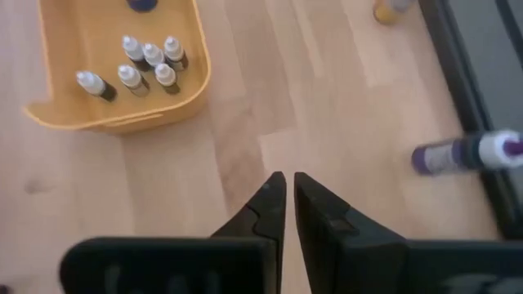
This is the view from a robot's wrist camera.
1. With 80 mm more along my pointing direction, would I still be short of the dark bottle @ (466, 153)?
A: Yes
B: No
A
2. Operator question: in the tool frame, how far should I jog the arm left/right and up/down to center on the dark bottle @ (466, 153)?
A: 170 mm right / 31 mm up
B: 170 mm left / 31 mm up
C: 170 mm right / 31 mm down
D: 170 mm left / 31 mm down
C
